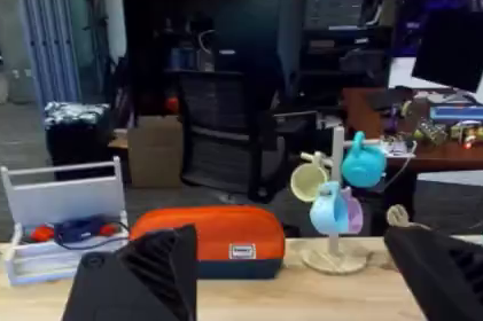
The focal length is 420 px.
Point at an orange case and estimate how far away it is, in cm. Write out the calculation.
Location: (207, 241)
Edges: (207, 205), (207, 278)
Span in pixels = 278 - 205 = 73 px
Physical span ~ 10.8 cm
Distance from the camera = focal length * physical span / span in pixels = 420 * 10.8 / 73 = 62.1 cm
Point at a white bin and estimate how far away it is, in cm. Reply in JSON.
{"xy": [63, 211], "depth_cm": 70.9}
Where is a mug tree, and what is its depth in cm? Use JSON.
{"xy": [334, 248], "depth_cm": 65.2}
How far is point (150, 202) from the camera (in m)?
3.008
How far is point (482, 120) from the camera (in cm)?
170.2
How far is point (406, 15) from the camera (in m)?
3.220
